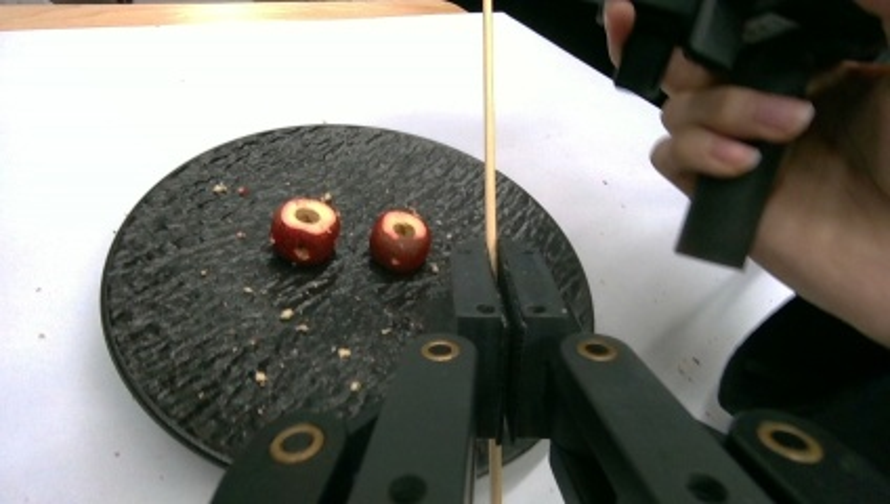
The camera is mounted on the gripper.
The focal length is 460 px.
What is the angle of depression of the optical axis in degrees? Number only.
43

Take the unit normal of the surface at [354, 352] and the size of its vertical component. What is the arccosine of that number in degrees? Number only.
4

